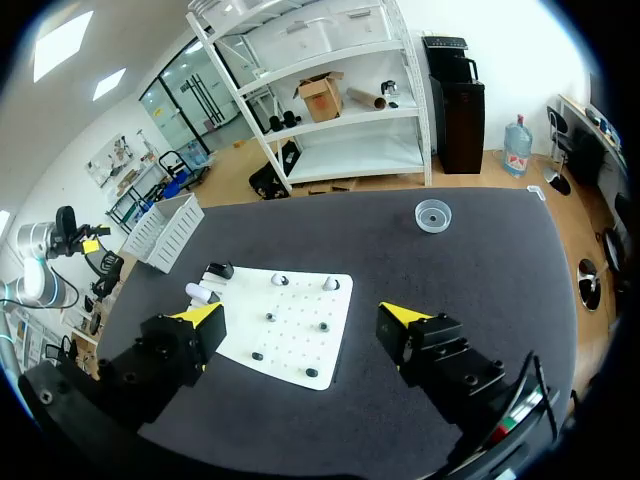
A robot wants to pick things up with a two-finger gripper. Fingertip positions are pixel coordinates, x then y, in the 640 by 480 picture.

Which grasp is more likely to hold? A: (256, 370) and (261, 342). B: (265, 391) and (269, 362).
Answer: A

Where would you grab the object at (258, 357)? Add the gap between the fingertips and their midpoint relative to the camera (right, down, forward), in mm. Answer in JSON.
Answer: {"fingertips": [[258, 367], [260, 345]], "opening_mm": 32, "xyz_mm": [-66, 168, 248]}

